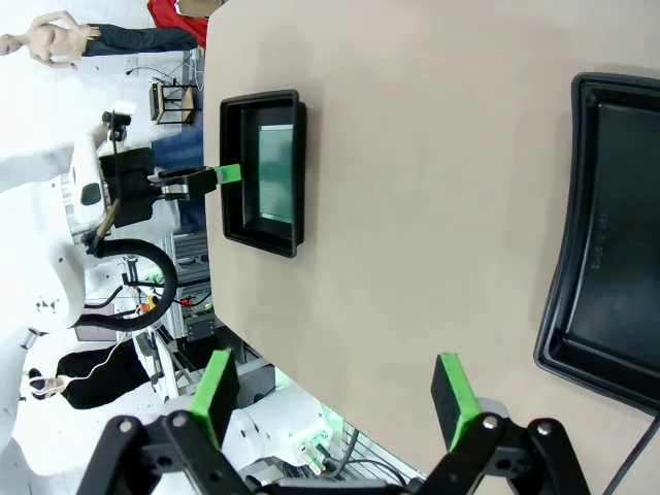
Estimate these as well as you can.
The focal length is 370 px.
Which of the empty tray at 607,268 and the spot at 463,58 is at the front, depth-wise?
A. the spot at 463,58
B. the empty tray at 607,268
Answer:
B. the empty tray at 607,268
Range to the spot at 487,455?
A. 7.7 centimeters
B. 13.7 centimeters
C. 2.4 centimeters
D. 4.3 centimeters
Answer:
A. 7.7 centimeters
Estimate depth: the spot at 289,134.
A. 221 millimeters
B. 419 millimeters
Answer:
B. 419 millimeters
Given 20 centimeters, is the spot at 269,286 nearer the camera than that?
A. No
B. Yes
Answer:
A. No
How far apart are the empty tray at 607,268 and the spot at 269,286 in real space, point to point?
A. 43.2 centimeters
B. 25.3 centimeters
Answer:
A. 43.2 centimeters
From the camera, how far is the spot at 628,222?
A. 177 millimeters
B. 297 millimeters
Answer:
A. 177 millimeters
